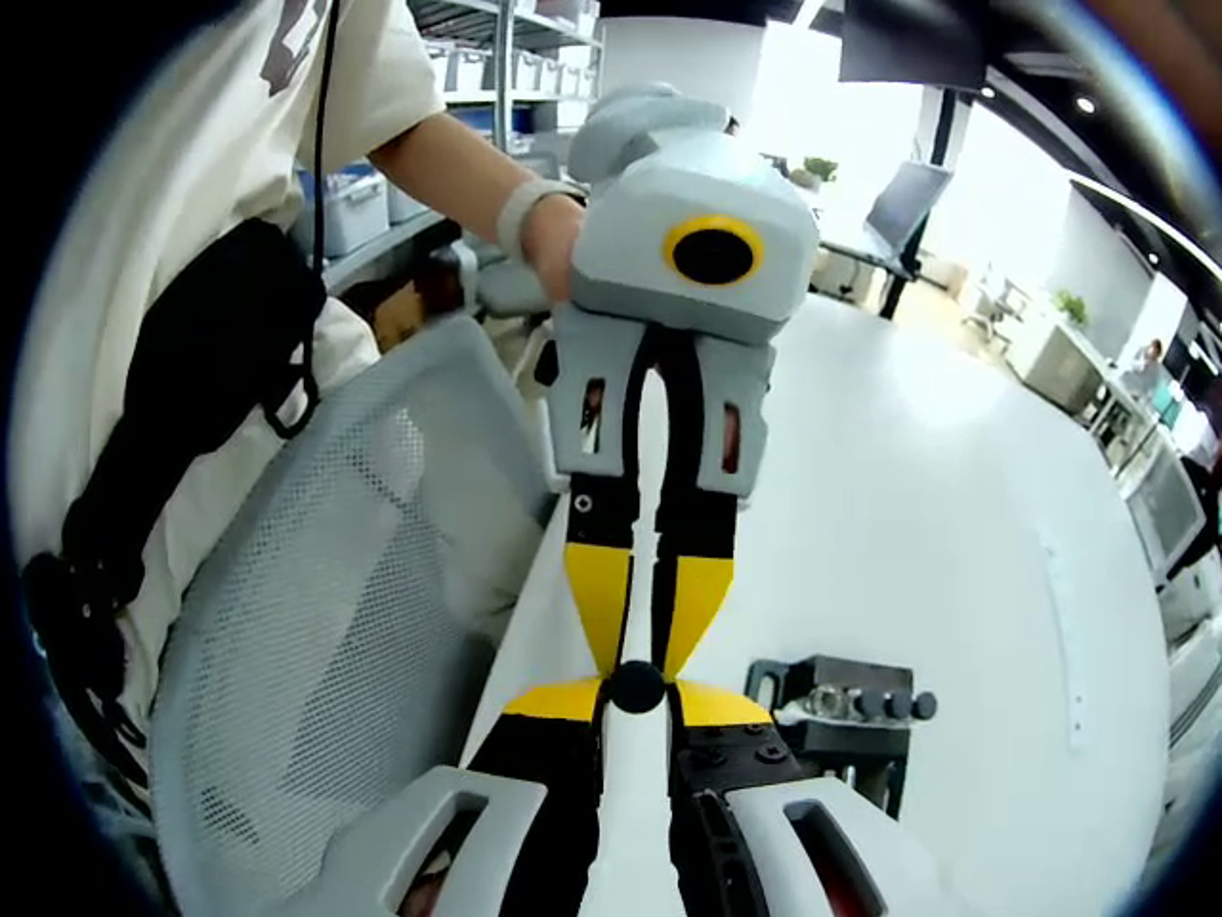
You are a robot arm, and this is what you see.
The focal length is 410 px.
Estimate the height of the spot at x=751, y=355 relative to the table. 18.4 cm.
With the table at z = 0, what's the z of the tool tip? 12.8 cm.
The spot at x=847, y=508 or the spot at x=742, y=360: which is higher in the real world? The spot at x=742, y=360.
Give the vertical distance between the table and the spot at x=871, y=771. 2.8 cm.
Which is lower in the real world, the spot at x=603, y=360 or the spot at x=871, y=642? The spot at x=871, y=642.
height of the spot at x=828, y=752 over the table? 4.1 cm.
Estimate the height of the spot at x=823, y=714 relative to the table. 4.8 cm.
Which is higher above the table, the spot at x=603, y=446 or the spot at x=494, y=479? The spot at x=603, y=446.
